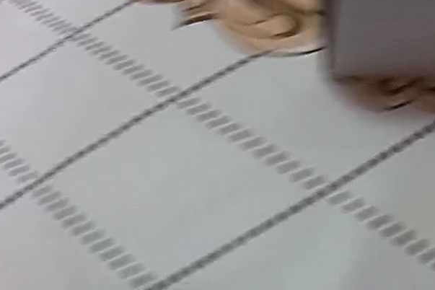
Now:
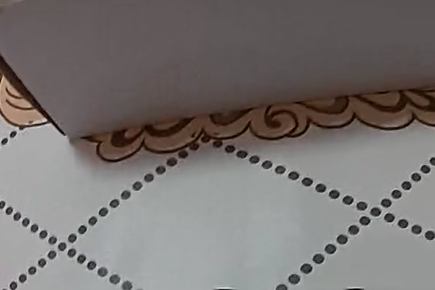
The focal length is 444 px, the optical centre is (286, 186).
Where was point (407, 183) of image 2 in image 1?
out of view
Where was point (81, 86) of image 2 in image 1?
[396, 29]
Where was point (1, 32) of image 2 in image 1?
out of view
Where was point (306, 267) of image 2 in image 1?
out of view
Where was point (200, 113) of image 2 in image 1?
out of view
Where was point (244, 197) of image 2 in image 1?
out of view
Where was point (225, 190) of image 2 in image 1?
out of view
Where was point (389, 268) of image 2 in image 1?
out of view
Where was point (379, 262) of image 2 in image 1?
out of view
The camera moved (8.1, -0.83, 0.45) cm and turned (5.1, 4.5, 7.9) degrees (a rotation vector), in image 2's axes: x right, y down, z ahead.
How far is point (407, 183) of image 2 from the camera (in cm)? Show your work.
In image 1: out of view, so can't triangulate
Depth ≈ 14.6 cm
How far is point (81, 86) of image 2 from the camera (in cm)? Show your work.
In image 1: (396, 29)
Lens distortion: too large to triangulate
Depth ≈ 12.6 cm
